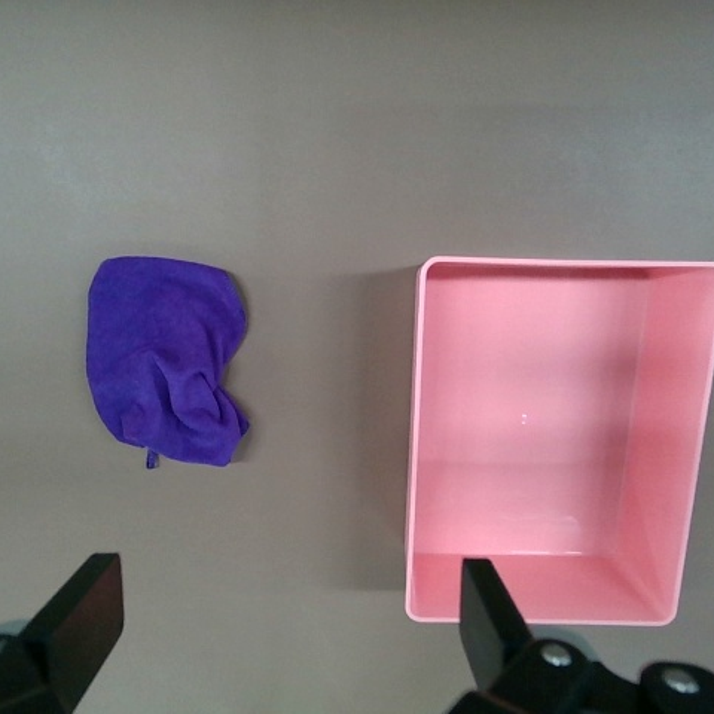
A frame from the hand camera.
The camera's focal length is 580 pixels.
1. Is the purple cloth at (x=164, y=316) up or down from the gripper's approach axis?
Go up.
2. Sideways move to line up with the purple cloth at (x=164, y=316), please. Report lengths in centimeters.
About 14.7 centimeters left.
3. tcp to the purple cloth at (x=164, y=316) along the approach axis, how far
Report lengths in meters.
About 0.391 meters, forward only.
